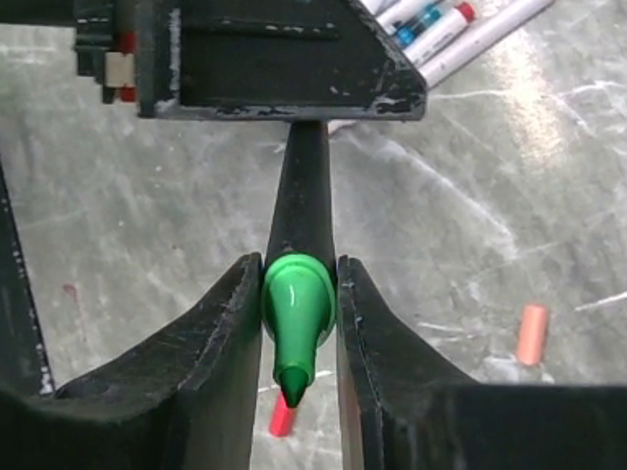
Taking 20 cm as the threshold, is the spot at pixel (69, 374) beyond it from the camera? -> Yep.
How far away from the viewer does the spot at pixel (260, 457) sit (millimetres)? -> Roughly 81 mm.
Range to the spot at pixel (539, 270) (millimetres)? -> Around 343 mm.
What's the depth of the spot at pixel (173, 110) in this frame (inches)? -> The depth is 6.4 in.
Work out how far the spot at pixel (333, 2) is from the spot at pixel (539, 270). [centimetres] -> approx 21.9 cm
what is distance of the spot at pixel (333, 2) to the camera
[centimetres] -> Roughly 17.8 cm.
